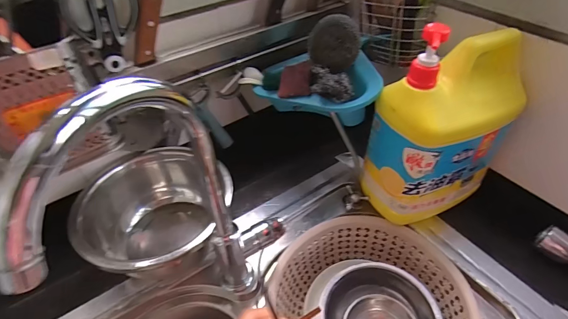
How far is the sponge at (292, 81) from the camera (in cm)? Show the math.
Endpoints: (295, 63), (295, 97)
Physical span ≈ 5.3 cm
Span in pixels = 97 − 63 = 34 px
Focal length ≈ 340 px
Depth = focal length × physical span ÷ span in pixels = 340 × 5.3 ÷ 34 = 53.0 cm
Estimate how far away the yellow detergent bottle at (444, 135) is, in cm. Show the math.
Endpoints: (509, 27), (397, 224)
Physical span ≈ 33.8 cm
Span in pixels = √((509 − 397)² + (224 − 27)²) = 227 px
Depth = focal length × physical span ÷ span in pixels = 340 × 33.8 ÷ 227 = 50.6 cm
